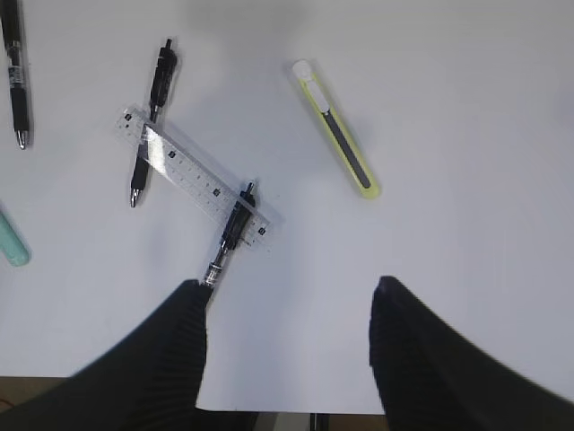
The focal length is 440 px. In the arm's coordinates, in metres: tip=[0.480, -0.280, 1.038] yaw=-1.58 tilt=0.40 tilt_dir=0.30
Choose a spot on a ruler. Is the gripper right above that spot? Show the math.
Ruler: at (193, 173)
Where the gripper would land: (315, 214)
Offset right in the picture ≈ -0.102 m
Offset up in the picture ≈ 0.034 m
Picture right, in the arm's axes = (cos(yaw), sin(yaw)) = (cos(-1.58), sin(-1.58)) = (-0.009, -1.000)
Picture up, in the arm's axes = (-sin(yaw), cos(yaw)) = (1.000, -0.009)
Move = offset right × picture right + offset up × picture up = -0.102 × (-0.009, -1.000) + 0.034 × (1.000, -0.009) = (0.035, 0.102) m
New position = tip + move = (0.480, -0.280) + (0.035, 0.102) = (0.515, -0.178) m
Distance to move = √(0.035² + 0.102²) = 0.108 m
Lined up (within 0.02 m)? 0.108 ≥ 0.02, so no
